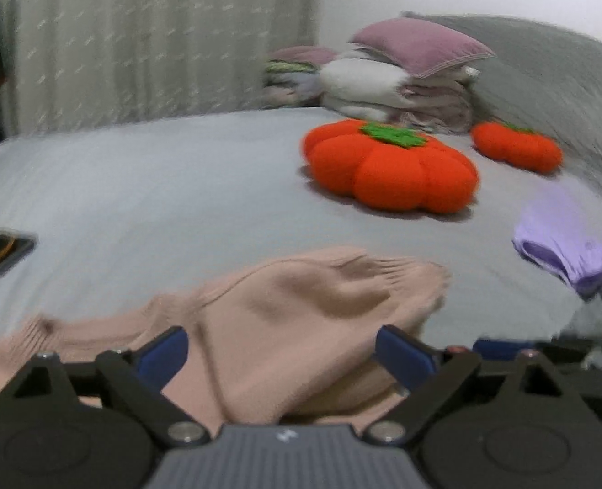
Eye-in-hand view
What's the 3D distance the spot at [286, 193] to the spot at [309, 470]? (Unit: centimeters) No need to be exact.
56 centimeters
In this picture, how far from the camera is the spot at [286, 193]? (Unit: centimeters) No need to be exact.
60 centimeters
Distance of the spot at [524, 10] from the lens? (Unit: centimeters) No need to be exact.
110 centimeters
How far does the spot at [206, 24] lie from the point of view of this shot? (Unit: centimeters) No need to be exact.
190 centimeters
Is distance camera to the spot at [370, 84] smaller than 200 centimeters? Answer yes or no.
Yes
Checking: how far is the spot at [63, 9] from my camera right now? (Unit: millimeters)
1306 millimeters
